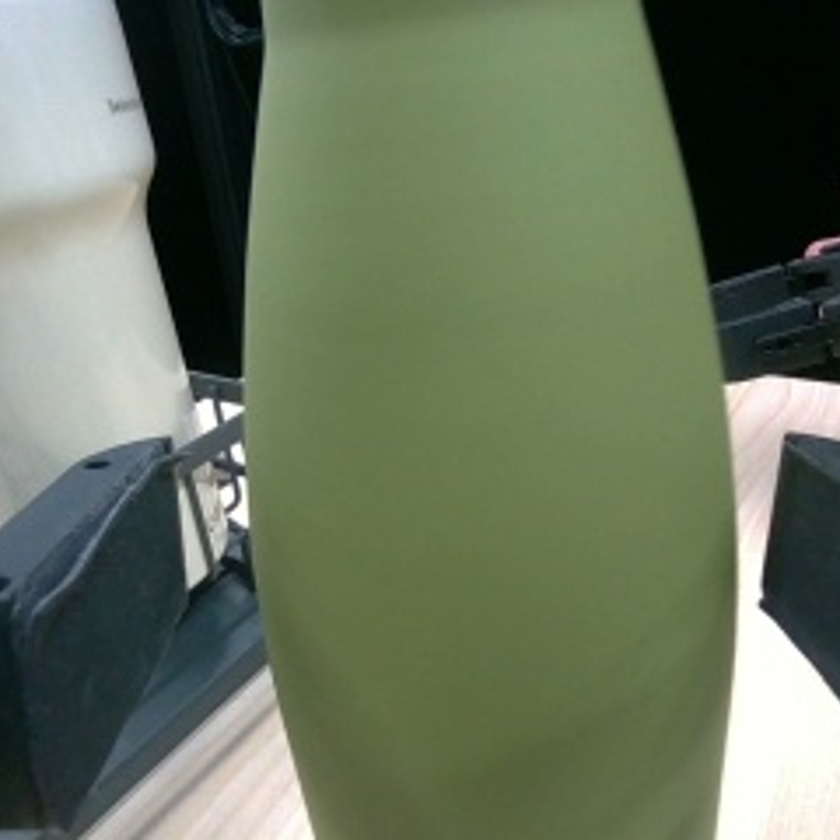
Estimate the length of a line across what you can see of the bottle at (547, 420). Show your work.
Actual size ≈ 5.5 cm
Edges: (250, 420), (722, 420)
Apparent size = 722 − 250 = 472 px
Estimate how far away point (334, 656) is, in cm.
9.1
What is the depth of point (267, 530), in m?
0.093
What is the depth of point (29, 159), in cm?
19.3
